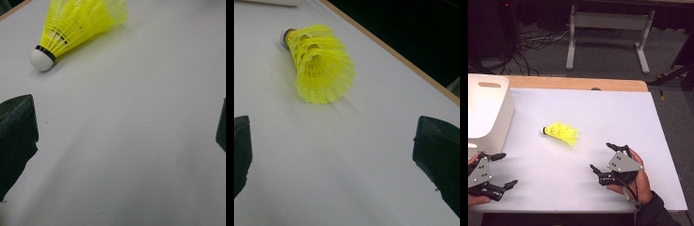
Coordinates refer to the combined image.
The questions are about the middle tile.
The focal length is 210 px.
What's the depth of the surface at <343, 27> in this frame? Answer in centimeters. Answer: 44.5 cm.
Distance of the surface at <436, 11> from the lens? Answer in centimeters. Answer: 136.0 cm.
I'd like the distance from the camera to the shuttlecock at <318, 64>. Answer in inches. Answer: 9.6 in.
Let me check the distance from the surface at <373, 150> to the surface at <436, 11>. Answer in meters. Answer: 1.416 m.
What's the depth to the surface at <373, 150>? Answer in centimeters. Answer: 22.1 cm.
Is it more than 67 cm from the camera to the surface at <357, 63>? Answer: No.
